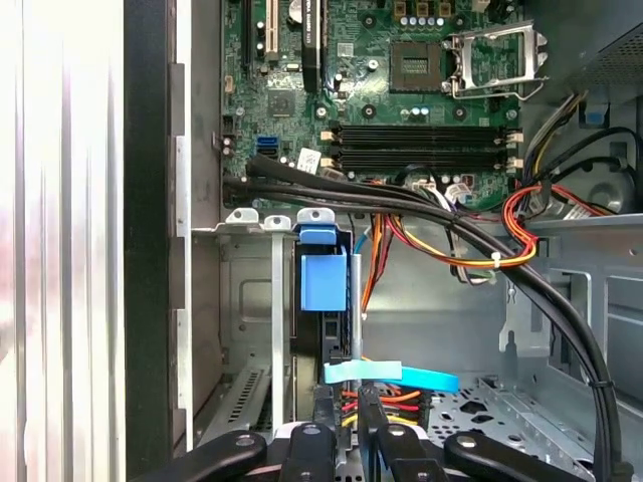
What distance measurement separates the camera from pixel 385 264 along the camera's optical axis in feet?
1.116

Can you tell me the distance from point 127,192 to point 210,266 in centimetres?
14.6

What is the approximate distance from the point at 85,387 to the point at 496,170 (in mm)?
397

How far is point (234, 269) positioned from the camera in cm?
33.9

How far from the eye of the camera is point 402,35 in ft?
1.066

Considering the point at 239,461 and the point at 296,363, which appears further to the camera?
the point at 296,363

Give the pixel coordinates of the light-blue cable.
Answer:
(397,375)

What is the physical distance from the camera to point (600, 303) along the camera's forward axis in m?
0.233

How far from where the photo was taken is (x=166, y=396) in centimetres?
16.9

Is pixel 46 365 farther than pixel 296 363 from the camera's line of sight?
Yes

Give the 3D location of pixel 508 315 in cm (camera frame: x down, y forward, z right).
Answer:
(5.1, 28.6, 13.6)

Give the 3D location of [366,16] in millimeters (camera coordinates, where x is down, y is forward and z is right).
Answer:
(-189, 325, 37)

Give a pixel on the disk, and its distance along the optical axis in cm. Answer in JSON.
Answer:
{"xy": [324, 302], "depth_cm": 18.6}

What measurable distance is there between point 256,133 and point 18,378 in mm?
296

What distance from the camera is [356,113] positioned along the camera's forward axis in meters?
0.325

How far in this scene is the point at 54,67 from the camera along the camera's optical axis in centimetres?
33.8

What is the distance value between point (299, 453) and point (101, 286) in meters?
0.306

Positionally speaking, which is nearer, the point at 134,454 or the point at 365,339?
the point at 134,454

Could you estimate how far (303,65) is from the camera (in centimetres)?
26.3
